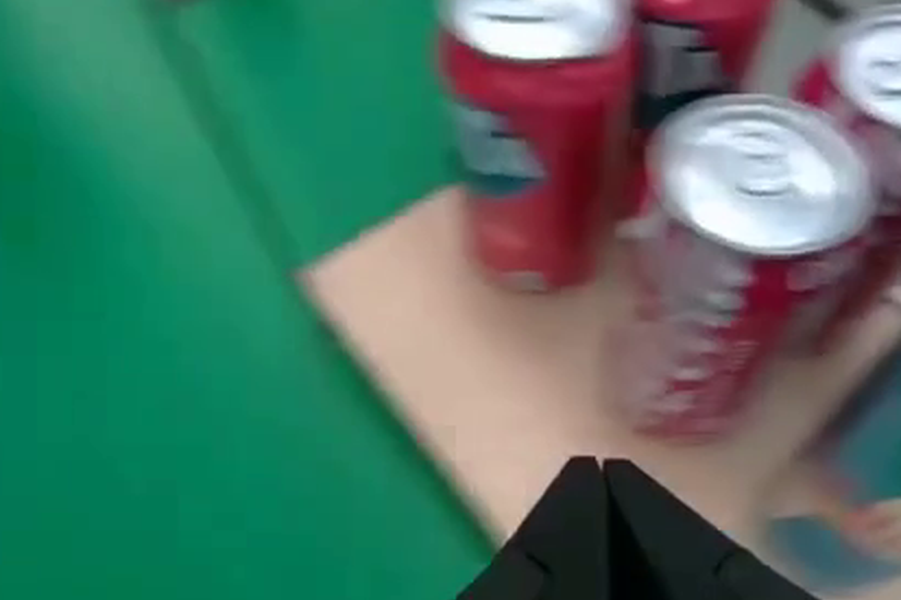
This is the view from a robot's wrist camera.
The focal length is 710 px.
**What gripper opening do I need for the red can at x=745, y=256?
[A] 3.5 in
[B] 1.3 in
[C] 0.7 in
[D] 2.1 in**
D

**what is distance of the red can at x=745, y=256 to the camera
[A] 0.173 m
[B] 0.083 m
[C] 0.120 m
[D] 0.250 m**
A

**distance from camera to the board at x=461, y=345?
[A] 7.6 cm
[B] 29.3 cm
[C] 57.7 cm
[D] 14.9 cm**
B

